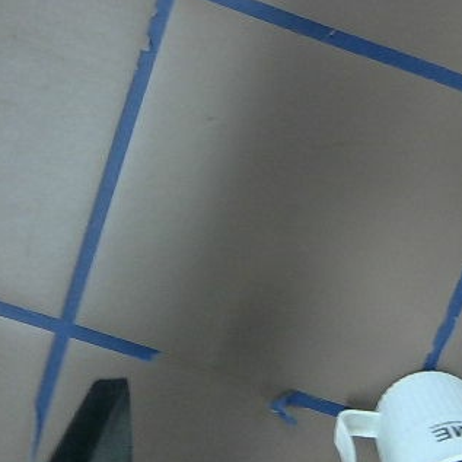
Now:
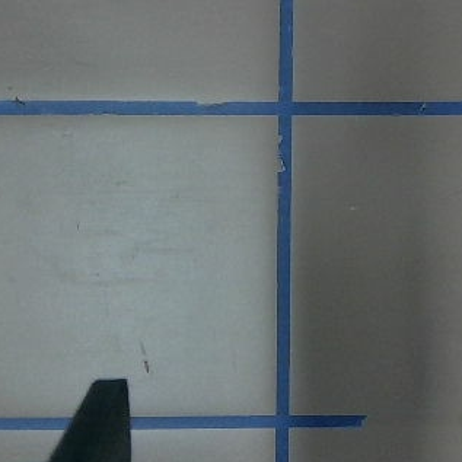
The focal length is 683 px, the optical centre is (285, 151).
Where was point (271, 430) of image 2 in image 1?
[49, 334]
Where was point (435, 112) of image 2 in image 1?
[343, 44]
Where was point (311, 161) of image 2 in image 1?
[184, 49]
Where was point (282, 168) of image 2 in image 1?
[147, 46]
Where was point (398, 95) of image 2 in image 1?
[308, 9]
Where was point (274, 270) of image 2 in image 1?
[103, 160]
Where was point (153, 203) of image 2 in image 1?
out of view
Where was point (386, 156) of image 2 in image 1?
[272, 75]
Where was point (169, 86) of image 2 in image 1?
out of view
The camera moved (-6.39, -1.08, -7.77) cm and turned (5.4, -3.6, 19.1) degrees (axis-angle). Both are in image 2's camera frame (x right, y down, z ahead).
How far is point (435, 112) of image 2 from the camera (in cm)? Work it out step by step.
In image 1: (343, 44)
Lens distortion: small
Without the rotation = (343, 44) rotated by (-5.4, 3.6, -19.1) degrees = (357, 88)
Shift in x = 357 − 435 = -78 px
Pixels from centre = 357 − 285 = 72 px
Depth = (focal length × move right − pixels from centre × move ahead) / shift = (683 × (-6.39) − 72 × (-7.77)) / (-78) = (-4364.37 − (-559.44)) / (-78) = -3804.93 / (-78) = 48.8 cm
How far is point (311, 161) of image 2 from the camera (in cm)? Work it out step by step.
In image 1: (184, 49)
Lens distortion: small
Without the rotation = (184, 49) rotated by (-5.4, 3.6, -19.1) degrees = (211, 144)
Shift in x = 211 − 311 = -100 px
Pixels from centre = 211 − 285 = -74 px
Depth = (focal length × move right − pixels from centre × move ahead) / shift = (683 × (-6.39) − (-74) × (-7.77)) / (-100) = (-4364.37 − 574.98) / (-100) = -4939.35 / (-100) = 49.4 cm
